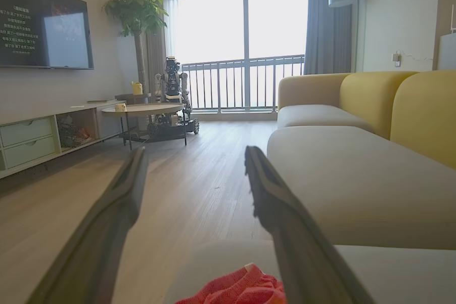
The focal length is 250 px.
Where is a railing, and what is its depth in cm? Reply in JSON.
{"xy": [230, 87], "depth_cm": 419.5}
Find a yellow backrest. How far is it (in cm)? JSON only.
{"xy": [455, 104], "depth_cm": 92.7}
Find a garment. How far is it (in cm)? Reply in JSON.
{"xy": [246, 287], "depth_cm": 34.2}
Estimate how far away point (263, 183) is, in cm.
8.0
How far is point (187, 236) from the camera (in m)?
1.17
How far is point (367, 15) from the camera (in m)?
2.68
